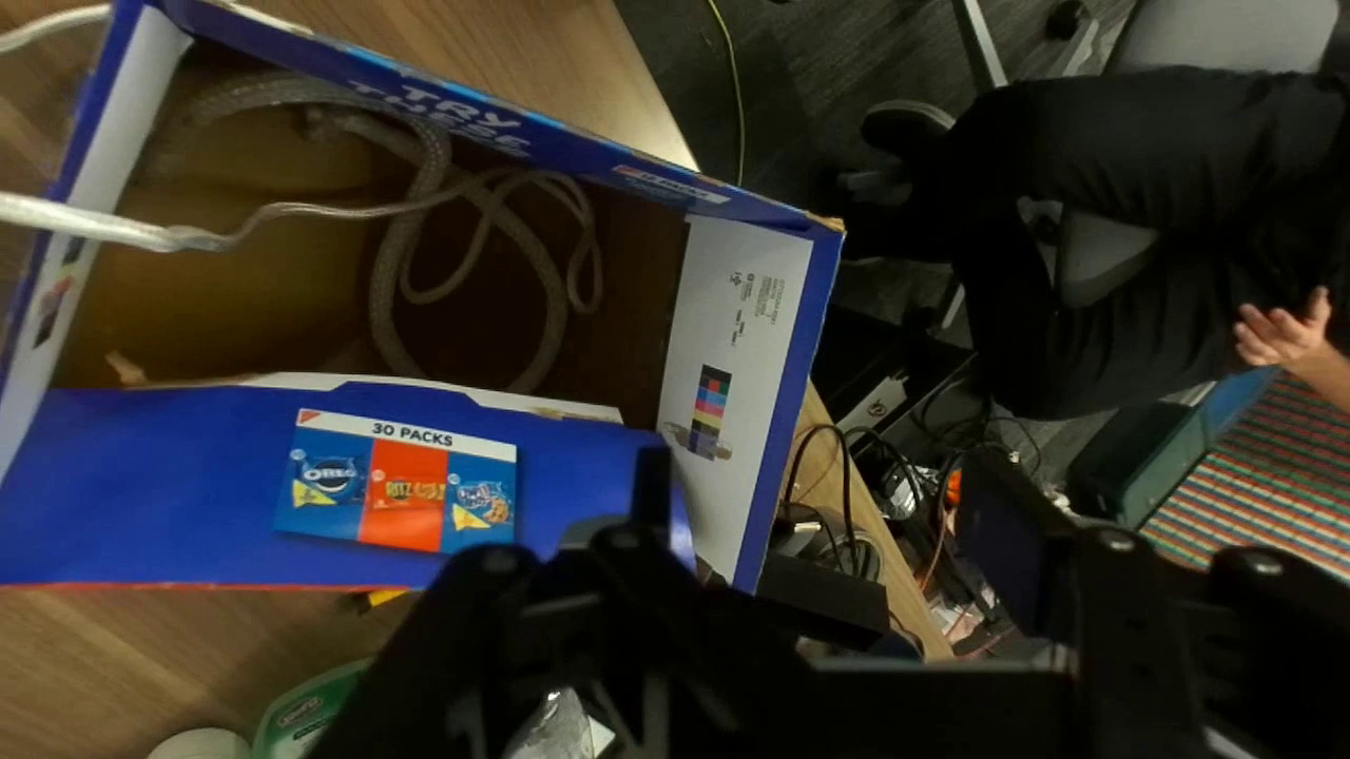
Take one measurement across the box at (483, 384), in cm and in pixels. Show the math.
Physical size: about 25.8 cm
Opposite edges: (27, 270), (785, 460)
Size in the image = sqrt((785 - 27)^2 + (460 - 270)^2) = 781 px
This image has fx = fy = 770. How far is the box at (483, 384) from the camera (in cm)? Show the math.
Distance = focal length * physical size / size in the image = 770 * 25.8 / 781 = 25.4 cm
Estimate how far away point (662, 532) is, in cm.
12.9
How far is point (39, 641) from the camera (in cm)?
41.7
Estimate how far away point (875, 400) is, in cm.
106.8
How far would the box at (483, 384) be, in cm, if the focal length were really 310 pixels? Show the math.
Distance = focal length * physical size / size in the image = 310 * 25.8 / 781 = 10.2 cm
